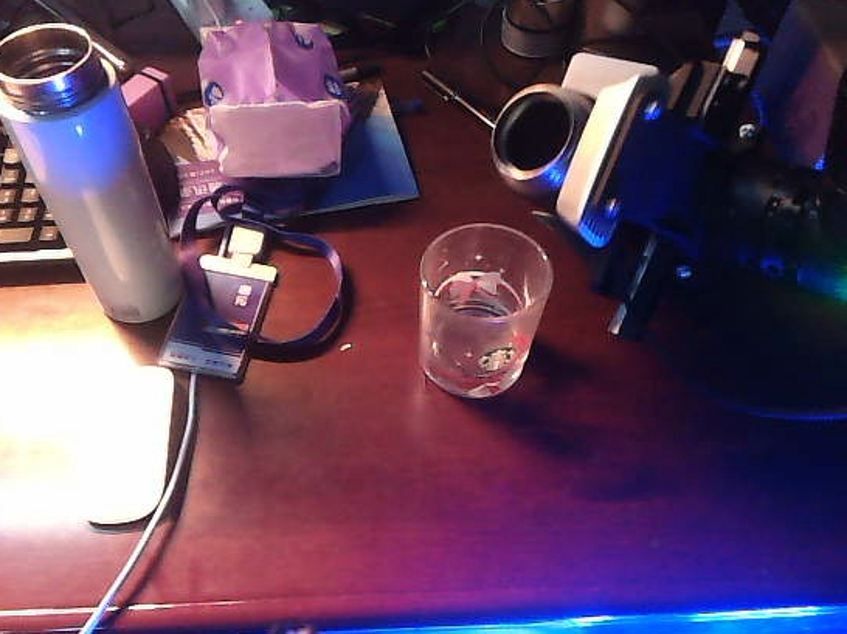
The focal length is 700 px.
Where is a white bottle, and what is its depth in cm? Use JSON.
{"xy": [59, 103], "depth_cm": 36.9}
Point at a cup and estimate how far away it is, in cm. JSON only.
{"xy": [486, 276], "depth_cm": 45.6}
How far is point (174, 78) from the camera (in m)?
0.69
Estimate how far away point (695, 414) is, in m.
0.47
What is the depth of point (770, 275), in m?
0.37
